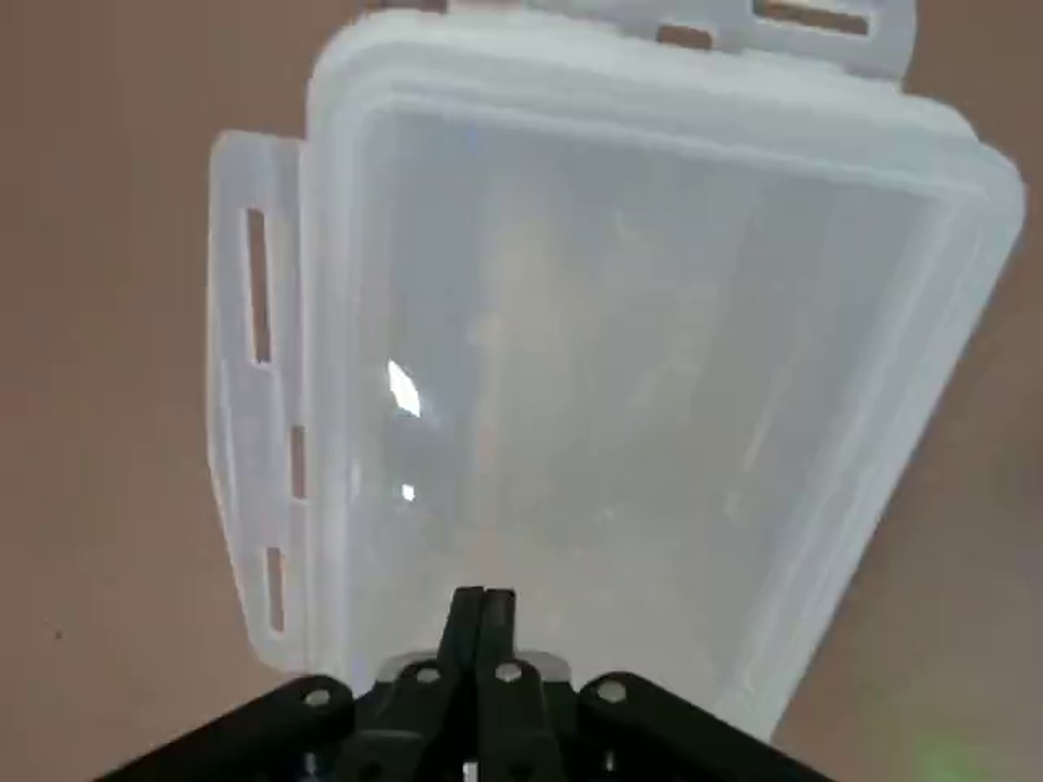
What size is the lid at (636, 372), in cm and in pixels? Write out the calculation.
Physical span ~ 23.6 cm
Edges: (211, 320), (929, 408)
Apparent span = sqrt((929 - 211)**2 + (408 - 320)**2) = 723 px
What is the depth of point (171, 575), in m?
0.337
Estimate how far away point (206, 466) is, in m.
0.305
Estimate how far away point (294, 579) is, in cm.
26.3
